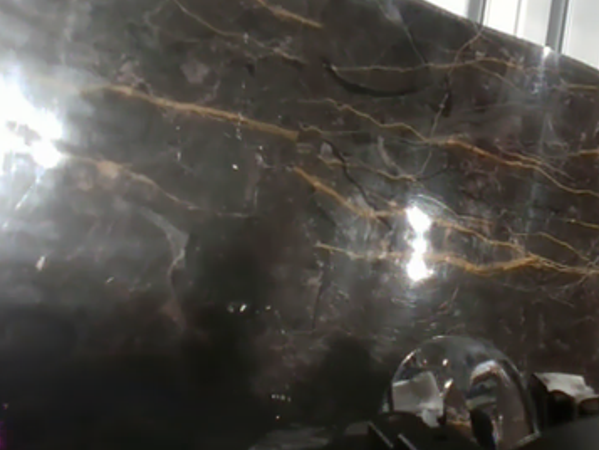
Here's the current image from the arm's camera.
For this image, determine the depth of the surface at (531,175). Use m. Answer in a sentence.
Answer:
In this image, the depth of the surface at (531,175) is roughly 0.313 m.
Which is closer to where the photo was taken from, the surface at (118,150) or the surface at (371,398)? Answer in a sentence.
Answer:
Looking at the surface at (118,150) and the surface at (371,398), the camera sits closer to the surface at (118,150).
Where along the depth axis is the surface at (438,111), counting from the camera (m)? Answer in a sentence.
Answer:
The surface at (438,111) has a depth from the camera of 0.293 m.
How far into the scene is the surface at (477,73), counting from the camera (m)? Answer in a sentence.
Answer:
The camera is separated from the surface at (477,73) by 0.302 m.
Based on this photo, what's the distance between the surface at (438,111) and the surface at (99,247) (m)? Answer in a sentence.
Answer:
A straight line from the surface at (438,111) to the surface at (99,247) would be 0.138 m long.
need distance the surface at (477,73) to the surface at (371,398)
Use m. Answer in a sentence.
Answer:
The straight-line distance between the surface at (477,73) and the surface at (371,398) is 0.135 m.
